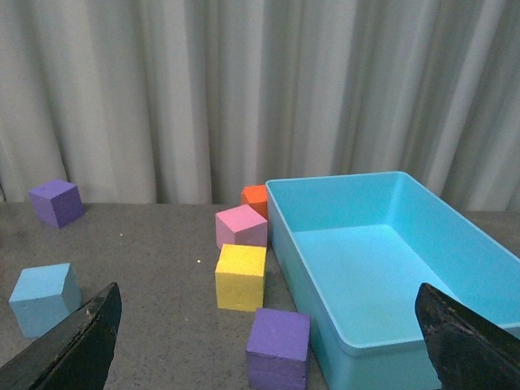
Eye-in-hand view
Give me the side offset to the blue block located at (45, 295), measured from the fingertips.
From here, 219 millimetres to the left.
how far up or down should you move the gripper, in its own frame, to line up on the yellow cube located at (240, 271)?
Move the gripper 207 millimetres down.
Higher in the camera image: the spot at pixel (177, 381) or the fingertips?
In the camera image, the fingertips appear higher than the spot at pixel (177, 381).
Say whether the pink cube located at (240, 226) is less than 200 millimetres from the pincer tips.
no
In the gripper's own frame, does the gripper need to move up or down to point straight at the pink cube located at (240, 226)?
Shift down.
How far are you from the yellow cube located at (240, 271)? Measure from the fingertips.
334 millimetres away.
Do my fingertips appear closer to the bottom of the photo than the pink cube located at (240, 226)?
Yes.
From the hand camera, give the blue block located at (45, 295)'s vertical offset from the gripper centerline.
Just 215 millimetres down.
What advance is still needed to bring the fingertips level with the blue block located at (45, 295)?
Approx. 226 millimetres.
